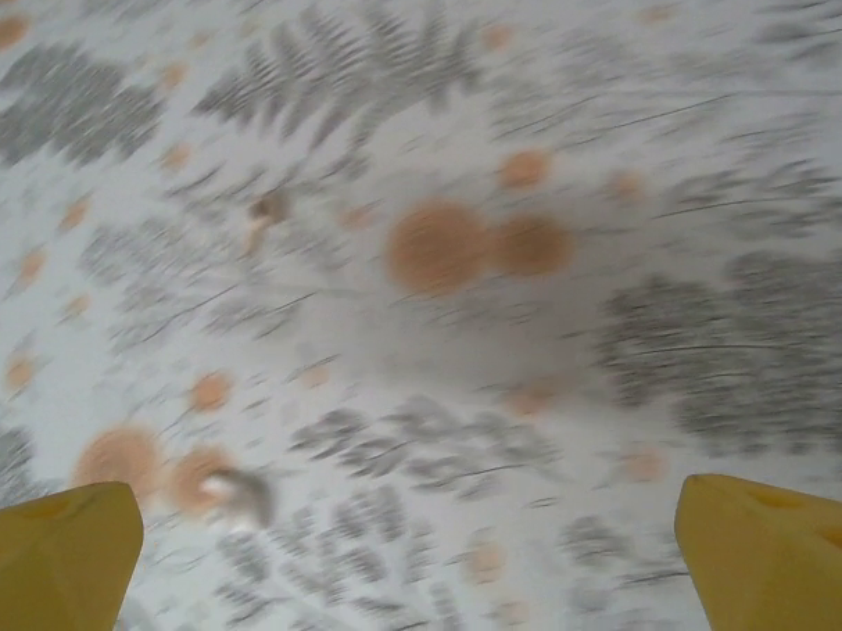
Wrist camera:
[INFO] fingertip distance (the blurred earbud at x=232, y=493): 0.156 m
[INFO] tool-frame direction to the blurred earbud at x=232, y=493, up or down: down
